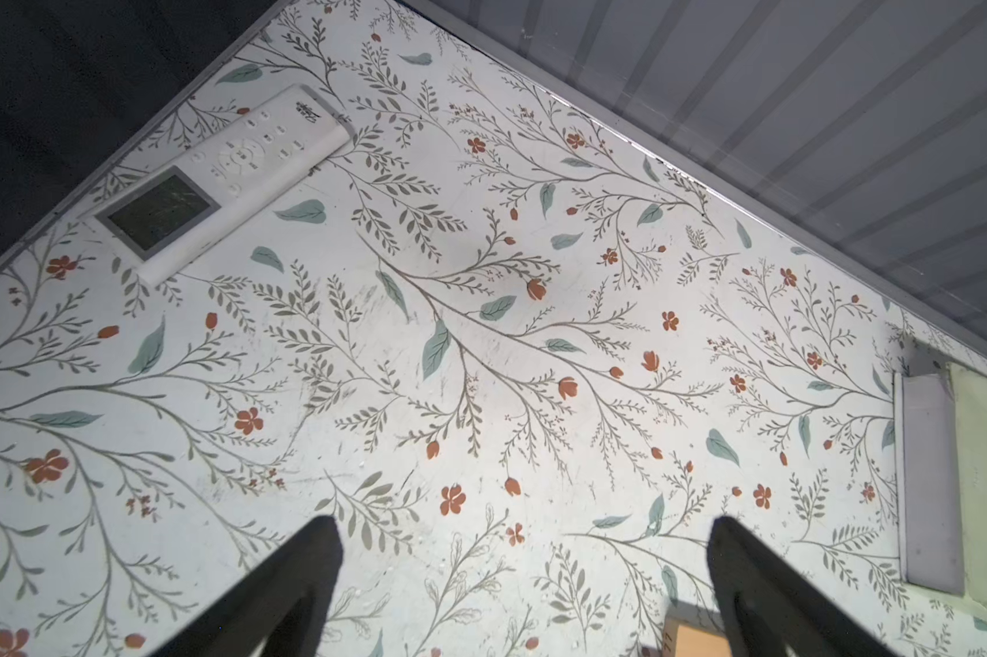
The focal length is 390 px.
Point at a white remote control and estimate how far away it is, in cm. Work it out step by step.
Location: (208, 190)
Opposite edges: (195, 146), (245, 220)
Apparent size = sqrt((245 - 195)**2 + (220 - 146)**2) = 89 px
Real size ~ 5.4 cm
Distance = focal length * real size / apparent size = 390 * 5.4 / 89 = 23.7 cm
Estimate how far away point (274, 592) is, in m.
0.071
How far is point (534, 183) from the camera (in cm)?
33.0
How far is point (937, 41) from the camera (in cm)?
27.0
